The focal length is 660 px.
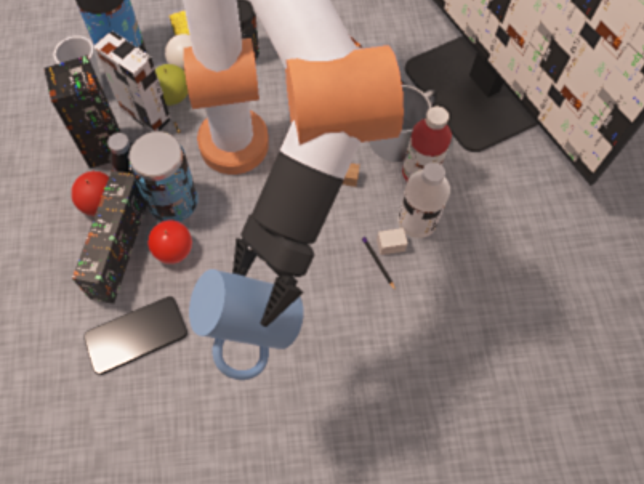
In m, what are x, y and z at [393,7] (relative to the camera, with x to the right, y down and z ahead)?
(0.135, -0.449, 1.243)

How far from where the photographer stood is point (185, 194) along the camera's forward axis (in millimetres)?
987

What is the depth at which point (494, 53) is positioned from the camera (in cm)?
105.3

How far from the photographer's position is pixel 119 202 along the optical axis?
960 millimetres

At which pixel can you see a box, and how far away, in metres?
[133,82], 0.984 metres

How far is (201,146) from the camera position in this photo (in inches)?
42.02

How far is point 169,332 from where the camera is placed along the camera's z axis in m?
0.966

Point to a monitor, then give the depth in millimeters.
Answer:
[534, 2], 913 millimeters

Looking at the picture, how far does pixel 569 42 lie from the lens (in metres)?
0.890

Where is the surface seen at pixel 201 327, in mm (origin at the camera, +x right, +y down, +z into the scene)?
(-120, 84, 649)

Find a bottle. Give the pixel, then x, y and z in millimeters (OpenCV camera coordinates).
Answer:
(423, 201), at (142, -59, 947)

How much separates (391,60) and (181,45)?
621 millimetres

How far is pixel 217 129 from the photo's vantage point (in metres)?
1.008

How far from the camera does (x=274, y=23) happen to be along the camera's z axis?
24.32 inches
